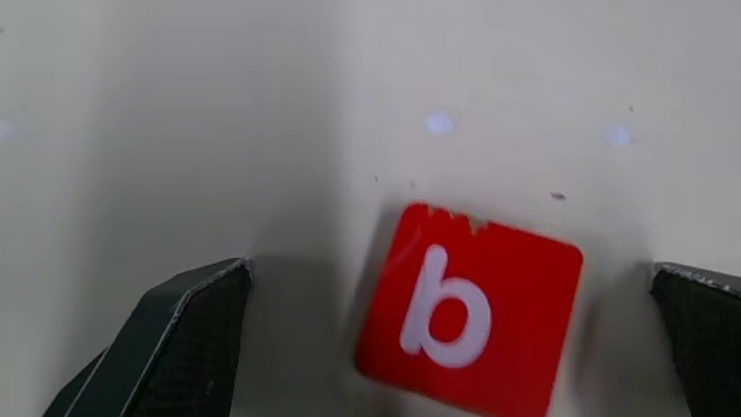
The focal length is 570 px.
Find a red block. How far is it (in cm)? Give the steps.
Location: (464, 328)
Endpoints: (378, 283), (562, 341)
Span in pixels = sqrt((562 - 378)**2 + (341 - 283)**2) = 193 px
Physical span ~ 3.1 cm
Distance = focal length * physical span / span in pixels = 570 * 3.1 / 193 = 9.2 cm
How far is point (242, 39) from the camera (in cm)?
11.7
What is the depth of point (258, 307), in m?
0.10
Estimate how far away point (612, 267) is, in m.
0.10
